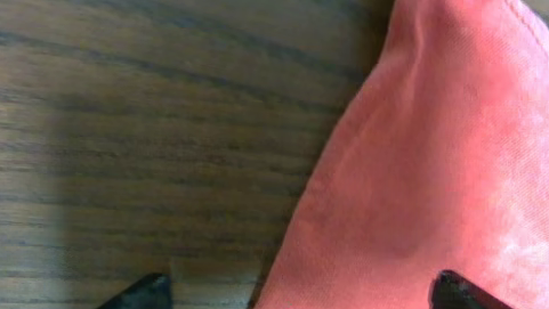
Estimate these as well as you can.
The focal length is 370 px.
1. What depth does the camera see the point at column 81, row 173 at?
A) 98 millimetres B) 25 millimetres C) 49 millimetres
A)
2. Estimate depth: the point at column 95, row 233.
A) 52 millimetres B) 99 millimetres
B)
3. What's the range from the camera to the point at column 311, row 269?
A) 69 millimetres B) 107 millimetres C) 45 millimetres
B)
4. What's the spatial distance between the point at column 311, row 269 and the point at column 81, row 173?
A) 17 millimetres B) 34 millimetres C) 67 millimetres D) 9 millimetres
C)
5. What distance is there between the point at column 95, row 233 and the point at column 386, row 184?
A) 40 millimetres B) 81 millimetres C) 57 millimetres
B)
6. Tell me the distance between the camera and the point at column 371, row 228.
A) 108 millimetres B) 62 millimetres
A)
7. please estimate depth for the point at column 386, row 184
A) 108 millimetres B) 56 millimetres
A)
